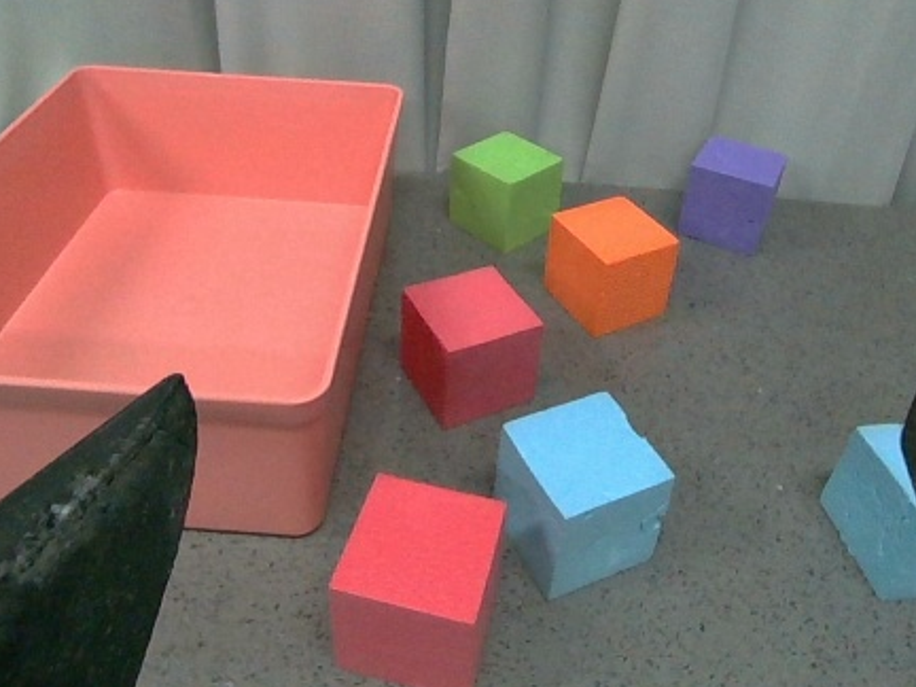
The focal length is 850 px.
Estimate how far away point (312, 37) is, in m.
0.666
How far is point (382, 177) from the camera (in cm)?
51.4
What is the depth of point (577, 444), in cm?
38.6
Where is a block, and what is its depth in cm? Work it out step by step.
Position in the image: (416, 571)
Edges: (391, 682), (437, 486)
Span in the image = √((437 − 391)² + (682 − 486)²) = 201 px
Actual span ≈ 8.1 cm
Distance = focal length × actual span ÷ span in the image = 850 × 8.1 ÷ 201 = 34.3 cm
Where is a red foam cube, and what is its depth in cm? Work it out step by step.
Position in the image: (469, 327)
Edges: (451, 277), (494, 412)
Span in the image = √((494 − 451)² + (412 − 277)²) = 142 px
Actual span ≈ 8.1 cm
Distance = focal length × actual span ÷ span in the image = 850 × 8.1 ÷ 142 = 48.5 cm
